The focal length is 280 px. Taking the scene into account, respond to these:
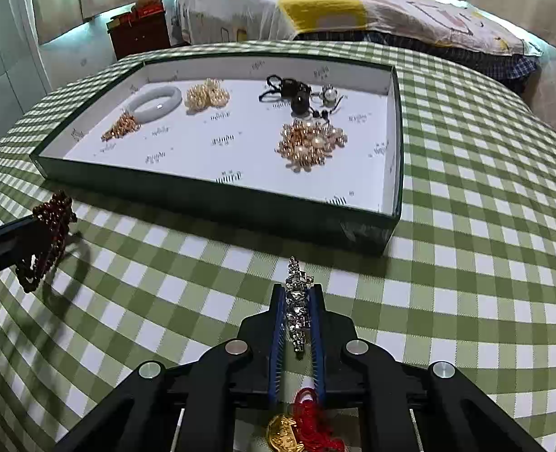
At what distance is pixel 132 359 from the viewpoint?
116 mm

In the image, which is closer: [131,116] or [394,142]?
[394,142]

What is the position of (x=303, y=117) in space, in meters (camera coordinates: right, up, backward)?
(0.021, 0.094, -0.230)

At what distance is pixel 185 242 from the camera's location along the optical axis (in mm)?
159

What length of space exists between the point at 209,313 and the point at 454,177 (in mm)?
192

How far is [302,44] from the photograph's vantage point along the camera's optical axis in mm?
427

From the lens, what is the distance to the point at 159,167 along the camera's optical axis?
0.203 m

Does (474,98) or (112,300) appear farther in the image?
(474,98)

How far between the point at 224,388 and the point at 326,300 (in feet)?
0.260

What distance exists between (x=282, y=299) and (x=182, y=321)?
57mm

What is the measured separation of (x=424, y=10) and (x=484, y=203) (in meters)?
0.915

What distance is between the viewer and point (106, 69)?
0.448m

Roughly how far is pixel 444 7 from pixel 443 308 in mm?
1298

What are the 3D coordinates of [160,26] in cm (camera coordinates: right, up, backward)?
(-90.3, 147.1, -155.4)

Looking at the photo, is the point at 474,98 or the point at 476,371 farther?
the point at 474,98

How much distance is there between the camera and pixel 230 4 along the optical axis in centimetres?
64.8

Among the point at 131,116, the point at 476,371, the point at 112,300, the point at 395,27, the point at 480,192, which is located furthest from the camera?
the point at 395,27

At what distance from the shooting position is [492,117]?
244 mm

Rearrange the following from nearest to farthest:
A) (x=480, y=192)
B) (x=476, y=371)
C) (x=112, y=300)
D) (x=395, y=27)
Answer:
1. (x=476, y=371)
2. (x=112, y=300)
3. (x=480, y=192)
4. (x=395, y=27)

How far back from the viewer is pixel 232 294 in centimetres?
13.7

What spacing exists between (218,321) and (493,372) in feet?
0.474

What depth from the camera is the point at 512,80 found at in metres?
0.838

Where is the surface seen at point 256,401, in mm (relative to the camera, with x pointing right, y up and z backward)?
(-7, -47, -65)
